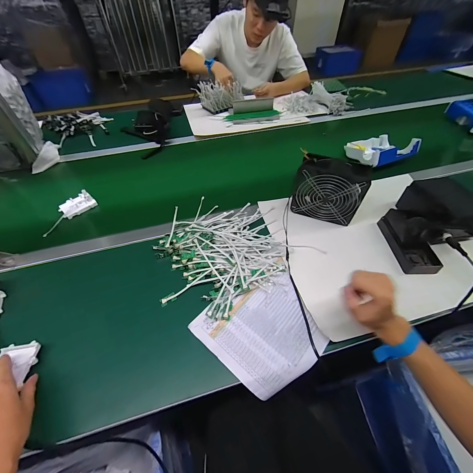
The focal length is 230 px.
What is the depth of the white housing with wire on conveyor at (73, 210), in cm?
64.4
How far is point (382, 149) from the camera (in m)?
0.743
